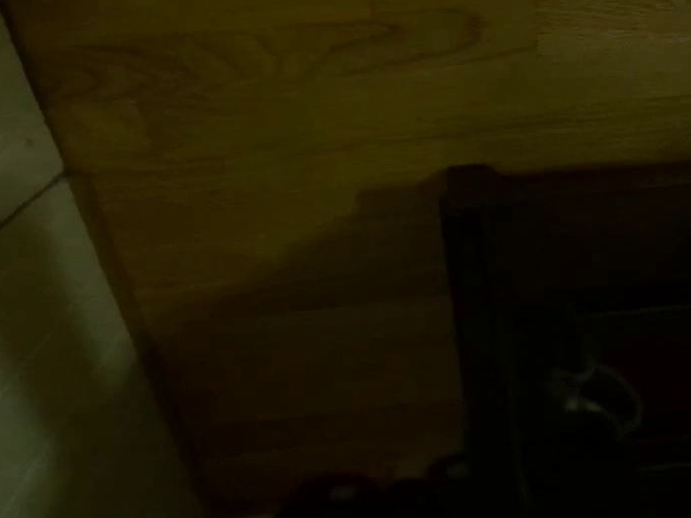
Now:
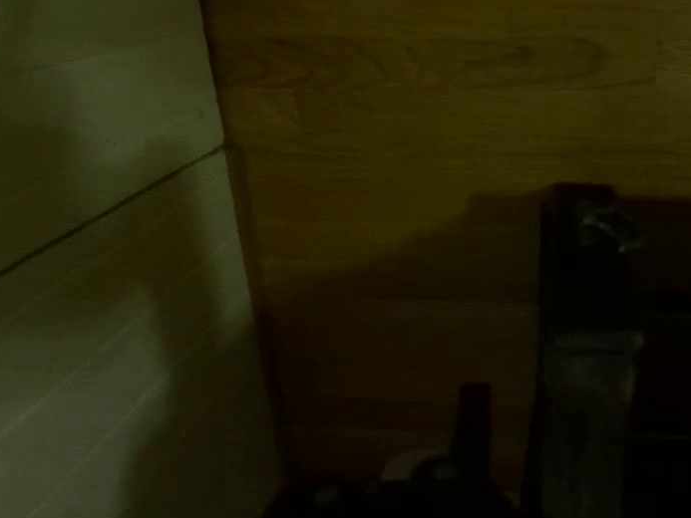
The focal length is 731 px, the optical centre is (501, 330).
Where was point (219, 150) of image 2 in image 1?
[60, 180]
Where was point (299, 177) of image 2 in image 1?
[162, 196]
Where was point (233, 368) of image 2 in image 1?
[125, 416]
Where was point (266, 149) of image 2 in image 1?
[117, 170]
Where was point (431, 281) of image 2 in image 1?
[330, 287]
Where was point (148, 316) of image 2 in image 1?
[9, 388]
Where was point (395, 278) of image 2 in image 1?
[290, 290]
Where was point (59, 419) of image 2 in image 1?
out of view
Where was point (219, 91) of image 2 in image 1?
[47, 110]
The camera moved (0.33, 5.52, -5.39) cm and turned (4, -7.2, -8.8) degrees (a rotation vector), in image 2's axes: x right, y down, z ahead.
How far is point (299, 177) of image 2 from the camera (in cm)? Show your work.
Match in image 1: (162, 196)
Lens distortion: small
Corrected for the turn = (162, 196) rotated by (-4, 7.2, 8.8) degrees = (290, 213)
Parallax in y = 213 − 177 = 36 px
Pixels from centre = 213 − 330 = -117 px
Depth = (focal length × move down − pixels from centre × move ahead) ÷ parallax = (731 × 5.52 − (-117) × (-5.39)) ÷ 36 = (4035.12 − 630.63) ÷ 36 = 3404.49 ÷ 36 = 94.6 cm
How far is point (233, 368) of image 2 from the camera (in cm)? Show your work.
Match in image 1: (125, 416)
Lens distortion: small
Corrected for the turn = (125, 416) rotated by (-4, 7.2, 8.8) degrees = (220, 413)
Parallax in y = 413 − 368 = 45 px
Pixels from centre = 413 − 330 = 83 px
Depth = (focal length × move down − pixels from centre × move ahead) ÷ parallax = (731 × 5.52 − 83 × (-5.39)) ÷ 45 = (4035.12 − (-447.37)) ÷ 45 = 4482.49 ÷ 45 = 99.6 cm
